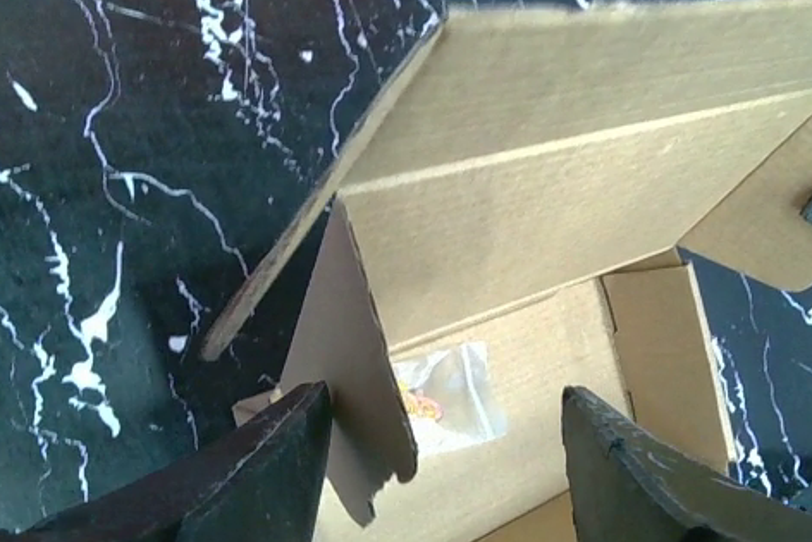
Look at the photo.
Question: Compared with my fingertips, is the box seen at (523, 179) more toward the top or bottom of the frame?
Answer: top

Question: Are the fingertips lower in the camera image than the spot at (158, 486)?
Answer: no

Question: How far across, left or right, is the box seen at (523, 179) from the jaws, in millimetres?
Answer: right by 18 millimetres

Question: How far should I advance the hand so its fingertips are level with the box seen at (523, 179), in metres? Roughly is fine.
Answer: around 0.04 metres

